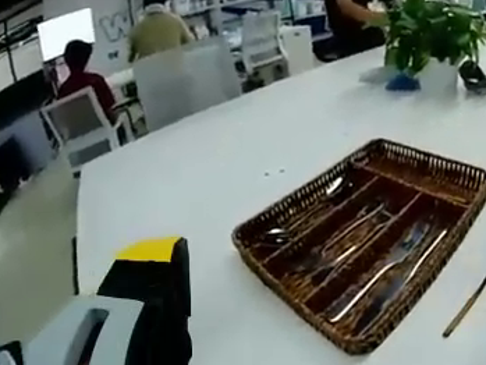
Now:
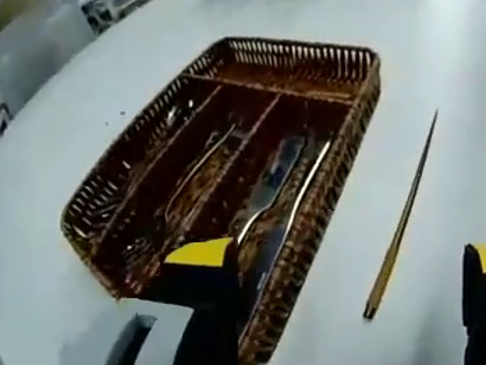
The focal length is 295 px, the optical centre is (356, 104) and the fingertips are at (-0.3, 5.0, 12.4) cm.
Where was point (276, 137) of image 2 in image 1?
[412, 219]
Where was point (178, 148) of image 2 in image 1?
[342, 213]
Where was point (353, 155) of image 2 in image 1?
[461, 239]
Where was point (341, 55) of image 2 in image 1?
[465, 170]
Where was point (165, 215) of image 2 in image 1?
[321, 252]
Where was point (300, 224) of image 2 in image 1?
[419, 274]
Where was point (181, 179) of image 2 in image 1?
[338, 232]
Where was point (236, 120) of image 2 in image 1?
[383, 201]
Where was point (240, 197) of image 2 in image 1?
[381, 252]
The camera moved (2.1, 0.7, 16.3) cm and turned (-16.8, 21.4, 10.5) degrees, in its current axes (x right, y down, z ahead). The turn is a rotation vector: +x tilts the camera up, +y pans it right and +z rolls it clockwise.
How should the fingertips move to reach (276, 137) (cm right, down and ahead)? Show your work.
Same point in image 1: (412, 219)
Lens distortion: too large to triangulate
Depth: about 30.2 cm
Right of the camera: about -8.4 cm
Down from the camera: about 3.4 cm
Offset = (right, down, depth) - fingertips = (-8.4, 3.4, 30.2) - (-0.3, 5.0, 12.4) = (-8.1, -1.6, 17.8) cm
Would the fingertips close on that exact spot? no
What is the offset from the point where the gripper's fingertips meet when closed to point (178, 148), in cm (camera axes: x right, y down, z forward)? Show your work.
Same point in image 1: (342, 213)
Lens distortion: too large to triangulate
Depth: about 26.9 cm
Right of the camera: about -18.7 cm
Down from the camera: about 4.6 cm
Offset = (right, down, depth) - fingertips = (-18.7, 4.6, 26.9) - (-0.3, 5.0, 12.4) = (-18.4, -0.4, 14.5) cm
Would the fingertips close on that exact spot? no
